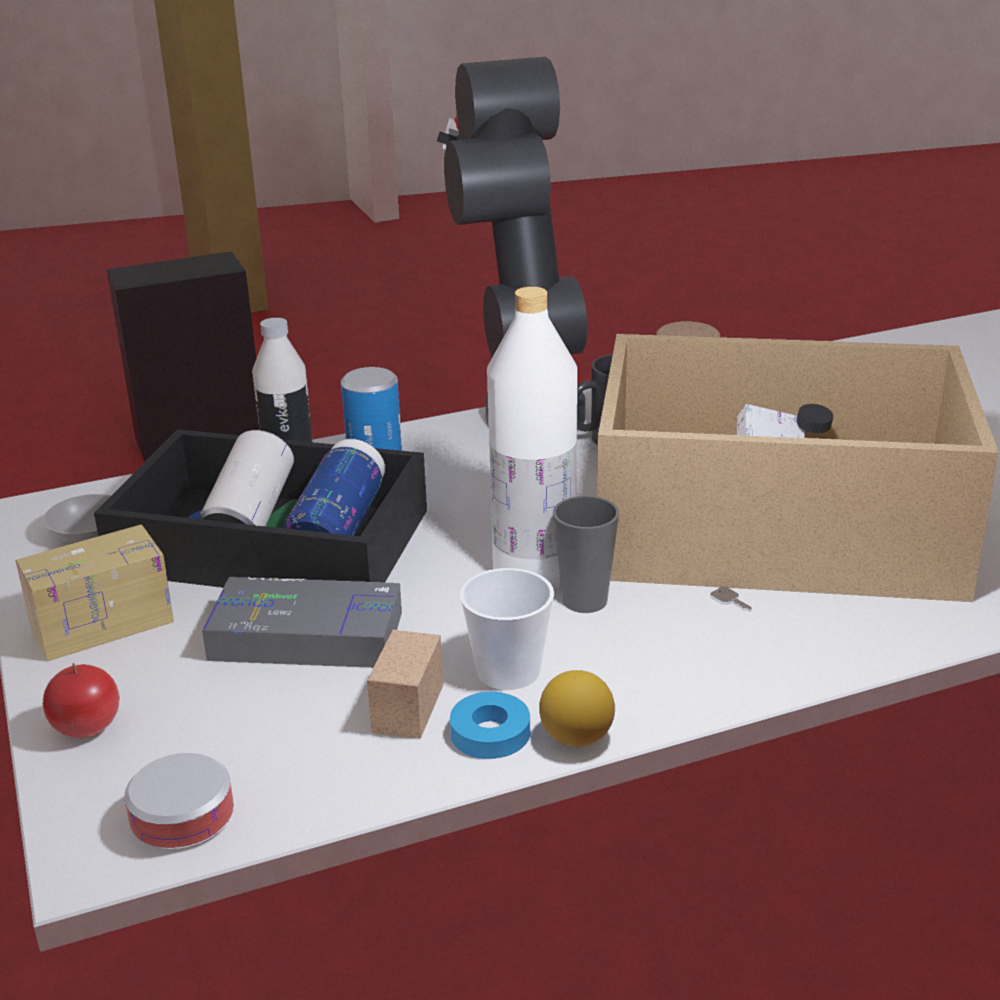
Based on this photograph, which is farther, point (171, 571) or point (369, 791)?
point (171, 571)

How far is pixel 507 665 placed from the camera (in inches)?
49.43

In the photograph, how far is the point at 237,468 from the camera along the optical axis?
144.3 centimetres

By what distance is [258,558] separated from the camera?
1.409m

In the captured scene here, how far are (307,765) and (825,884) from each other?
0.979m

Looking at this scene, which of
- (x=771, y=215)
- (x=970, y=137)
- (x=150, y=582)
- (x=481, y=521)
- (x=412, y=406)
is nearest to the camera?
(x=150, y=582)

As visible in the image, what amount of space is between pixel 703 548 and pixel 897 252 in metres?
3.007

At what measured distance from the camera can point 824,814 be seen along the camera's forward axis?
201.0cm

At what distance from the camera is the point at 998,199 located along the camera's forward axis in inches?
179.39

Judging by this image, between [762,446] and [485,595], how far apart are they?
306mm

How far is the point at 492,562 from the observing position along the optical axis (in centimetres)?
147.1

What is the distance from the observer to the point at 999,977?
1743 millimetres

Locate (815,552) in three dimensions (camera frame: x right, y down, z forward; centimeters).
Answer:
(31.8, 5.3, 138.2)

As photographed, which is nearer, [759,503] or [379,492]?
[759,503]

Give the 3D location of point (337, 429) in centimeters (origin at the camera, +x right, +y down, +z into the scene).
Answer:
(-37.4, -16.2, 316.1)

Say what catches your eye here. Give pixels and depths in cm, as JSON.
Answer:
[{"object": "key", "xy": [728, 598], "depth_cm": 139.4}, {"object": "can", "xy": [250, 480], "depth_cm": 143.3}]

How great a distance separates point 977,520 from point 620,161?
3.736 metres

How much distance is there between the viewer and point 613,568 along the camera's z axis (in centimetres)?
142.6
